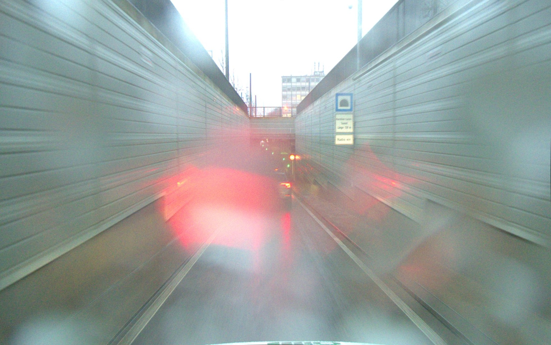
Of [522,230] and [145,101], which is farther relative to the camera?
[145,101]

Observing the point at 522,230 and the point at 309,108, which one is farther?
the point at 309,108

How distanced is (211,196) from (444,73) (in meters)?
9.96

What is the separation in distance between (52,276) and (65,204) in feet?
2.10

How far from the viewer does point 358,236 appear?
14.9 metres

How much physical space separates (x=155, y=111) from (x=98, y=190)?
9.80 ft

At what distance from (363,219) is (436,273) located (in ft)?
26.7

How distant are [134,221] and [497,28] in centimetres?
556

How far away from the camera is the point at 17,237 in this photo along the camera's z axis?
359 centimetres

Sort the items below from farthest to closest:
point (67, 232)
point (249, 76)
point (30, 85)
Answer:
point (249, 76)
point (67, 232)
point (30, 85)

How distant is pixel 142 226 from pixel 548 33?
5.90 metres

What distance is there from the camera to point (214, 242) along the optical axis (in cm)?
971

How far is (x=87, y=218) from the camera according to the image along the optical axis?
4957mm

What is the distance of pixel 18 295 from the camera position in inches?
143

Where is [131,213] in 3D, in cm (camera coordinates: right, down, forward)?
(-210, 59, 654)

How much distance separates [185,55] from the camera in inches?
456

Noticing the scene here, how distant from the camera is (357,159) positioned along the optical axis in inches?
592

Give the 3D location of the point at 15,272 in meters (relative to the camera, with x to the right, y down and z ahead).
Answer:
(-2.01, 0.74, 3.52)

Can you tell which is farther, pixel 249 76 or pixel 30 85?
pixel 249 76

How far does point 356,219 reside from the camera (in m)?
15.0

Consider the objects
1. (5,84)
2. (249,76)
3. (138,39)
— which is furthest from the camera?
(249,76)

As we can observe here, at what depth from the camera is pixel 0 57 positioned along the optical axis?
3387 millimetres

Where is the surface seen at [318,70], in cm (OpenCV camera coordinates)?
(126, -303, 1493)
